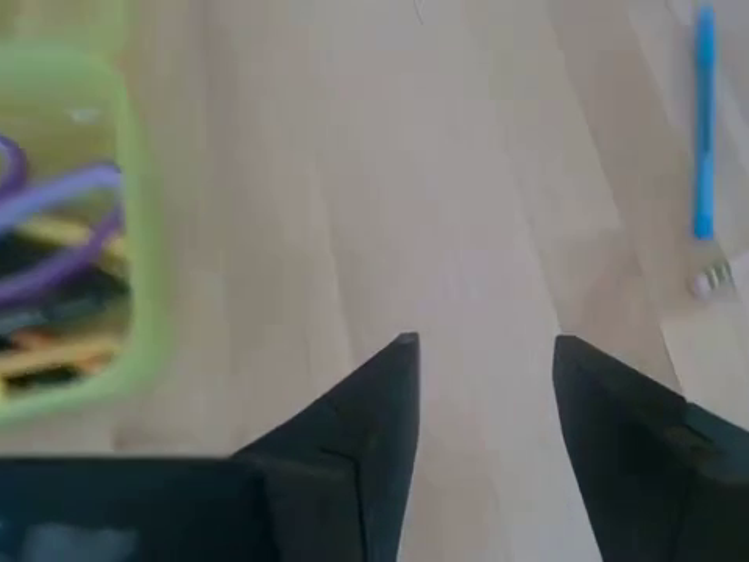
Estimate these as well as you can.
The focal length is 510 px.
To grasp the blue pen, the jaws have to slide right.
Measured along the approach axis, the fingertips are short of the blue pen by 248 mm.
According to the wrist camera, the blue pen sits relative to the claw's center line at 94 mm up.
